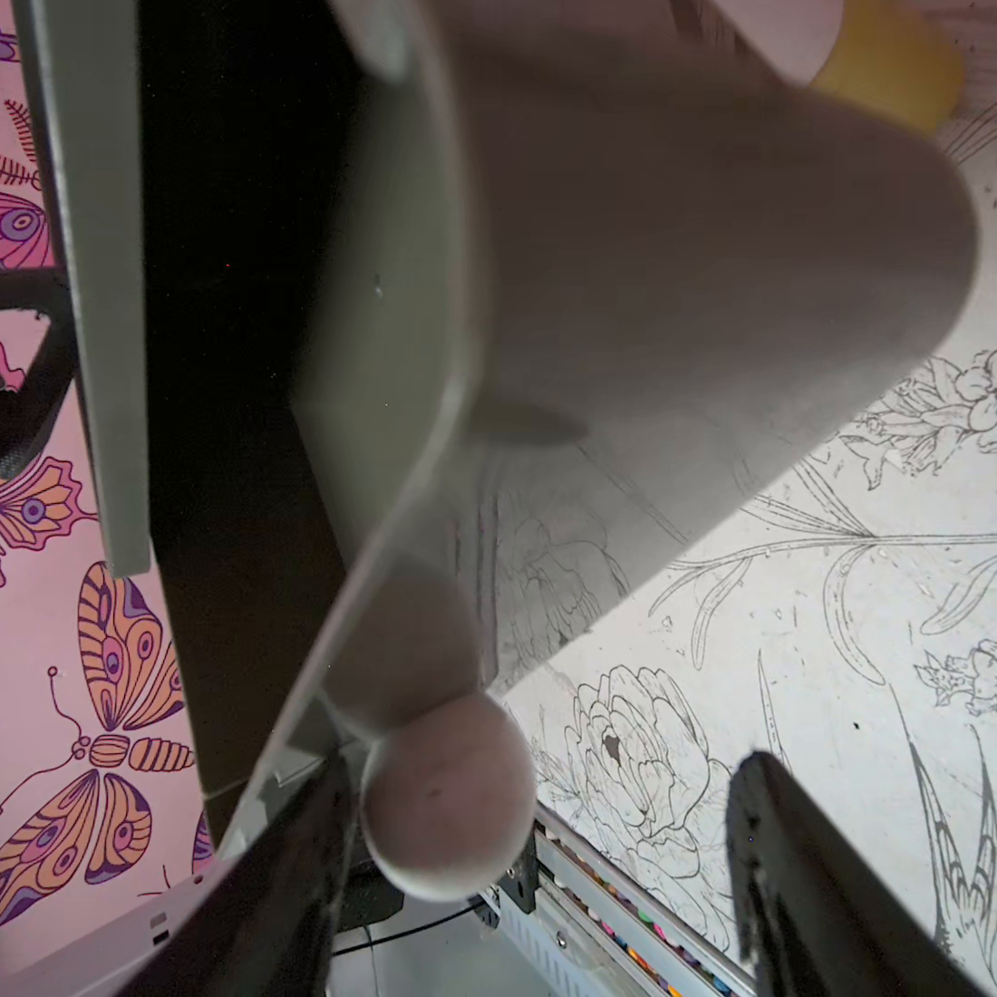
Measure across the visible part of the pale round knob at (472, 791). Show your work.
Real size ~ 2.5 cm
Edges: (368, 844), (531, 762)
Apparent size = sqrt((531 - 368)**2 + (844 - 762)**2) = 182 px
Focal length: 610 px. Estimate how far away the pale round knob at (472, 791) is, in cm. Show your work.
Distance = focal length * real size / apparent size = 610 * 2.5 / 182 = 8.4 cm
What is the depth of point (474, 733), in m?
0.09
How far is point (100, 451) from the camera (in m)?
0.13
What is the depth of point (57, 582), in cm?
59.8
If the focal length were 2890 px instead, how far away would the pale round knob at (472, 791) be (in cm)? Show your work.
Distance = focal length * real size / apparent size = 2890 * 2.5 / 182 = 39.7 cm
